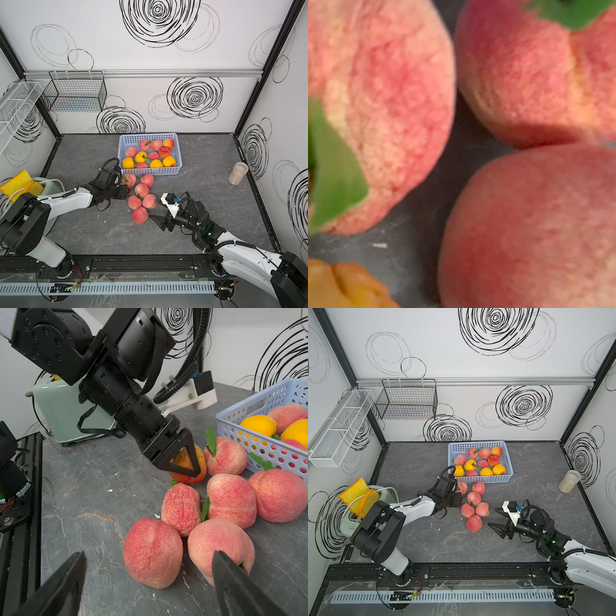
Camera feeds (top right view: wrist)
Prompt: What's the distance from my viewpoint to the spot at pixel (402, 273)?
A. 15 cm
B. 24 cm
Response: A

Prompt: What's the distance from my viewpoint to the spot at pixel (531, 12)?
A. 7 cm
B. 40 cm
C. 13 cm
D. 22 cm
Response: C

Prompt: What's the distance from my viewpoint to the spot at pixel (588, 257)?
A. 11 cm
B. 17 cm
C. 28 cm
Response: A

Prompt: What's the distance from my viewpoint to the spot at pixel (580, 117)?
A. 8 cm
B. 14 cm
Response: B

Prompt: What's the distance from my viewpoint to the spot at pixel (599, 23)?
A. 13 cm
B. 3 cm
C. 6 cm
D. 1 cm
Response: A

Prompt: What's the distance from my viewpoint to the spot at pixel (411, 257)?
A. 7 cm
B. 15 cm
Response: B

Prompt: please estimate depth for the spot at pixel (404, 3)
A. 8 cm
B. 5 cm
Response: A

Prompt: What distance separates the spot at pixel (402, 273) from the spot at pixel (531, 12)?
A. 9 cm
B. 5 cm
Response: A

